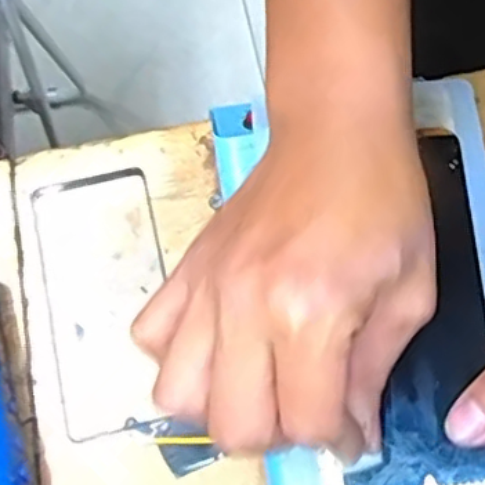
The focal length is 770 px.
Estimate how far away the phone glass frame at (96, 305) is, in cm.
46.3
